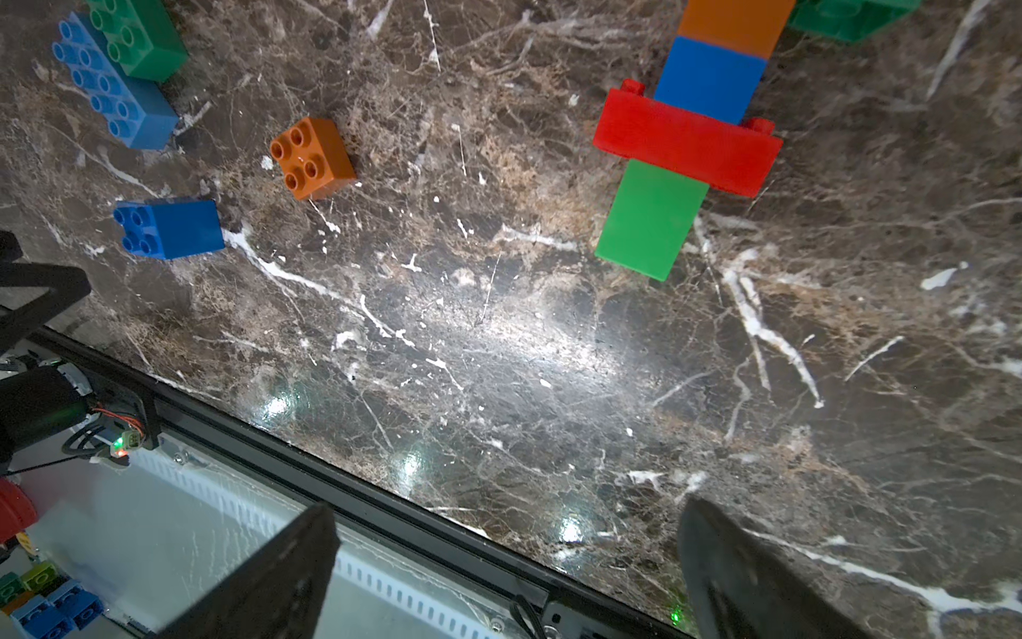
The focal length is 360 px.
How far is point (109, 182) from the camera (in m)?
0.276
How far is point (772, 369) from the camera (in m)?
0.181
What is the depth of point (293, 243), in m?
0.244
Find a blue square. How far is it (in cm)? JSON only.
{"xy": [168, 231], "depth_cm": 22.8}
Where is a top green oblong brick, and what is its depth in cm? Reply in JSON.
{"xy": [143, 43], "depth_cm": 20.4}
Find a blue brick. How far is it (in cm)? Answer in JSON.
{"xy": [711, 76], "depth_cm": 12.7}
